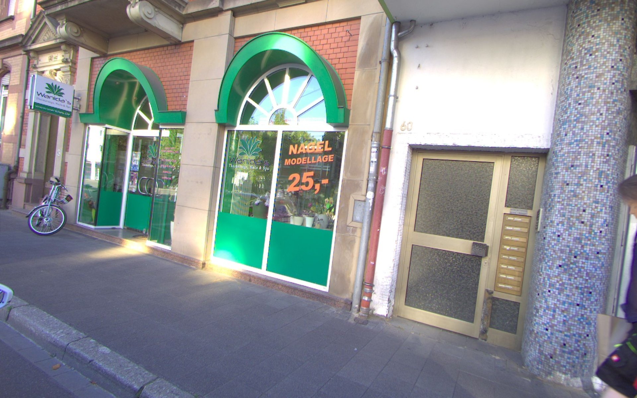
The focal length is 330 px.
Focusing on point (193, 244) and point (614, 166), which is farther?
point (193, 244)

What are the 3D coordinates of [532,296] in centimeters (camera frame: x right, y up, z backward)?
(227, -91, -350)

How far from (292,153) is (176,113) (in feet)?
8.04

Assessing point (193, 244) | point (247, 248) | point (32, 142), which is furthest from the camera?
point (32, 142)

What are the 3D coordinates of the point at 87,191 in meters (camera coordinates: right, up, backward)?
(-5.53, 0.37, -7.80)

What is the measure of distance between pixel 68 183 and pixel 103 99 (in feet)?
7.45

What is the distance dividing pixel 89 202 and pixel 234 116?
4.80 m

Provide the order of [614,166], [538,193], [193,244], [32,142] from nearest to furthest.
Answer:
[614,166]
[538,193]
[193,244]
[32,142]

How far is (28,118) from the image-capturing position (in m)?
9.14

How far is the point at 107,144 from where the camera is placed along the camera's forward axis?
7412mm

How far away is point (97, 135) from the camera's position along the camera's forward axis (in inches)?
305

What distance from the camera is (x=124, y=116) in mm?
7518

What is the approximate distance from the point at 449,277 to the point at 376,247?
0.98 meters

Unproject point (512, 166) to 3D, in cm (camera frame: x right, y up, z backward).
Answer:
(225, 46, -383)

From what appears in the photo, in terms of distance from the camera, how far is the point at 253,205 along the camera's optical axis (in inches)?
223

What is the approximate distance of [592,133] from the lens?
299 cm

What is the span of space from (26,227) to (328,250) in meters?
7.34

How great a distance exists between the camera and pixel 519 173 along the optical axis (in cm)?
384

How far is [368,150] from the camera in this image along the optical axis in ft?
14.3

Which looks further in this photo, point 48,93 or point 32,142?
point 32,142

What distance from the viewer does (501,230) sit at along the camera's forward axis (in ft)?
12.7

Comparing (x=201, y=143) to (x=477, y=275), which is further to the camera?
(x=201, y=143)

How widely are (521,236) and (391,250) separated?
149 centimetres
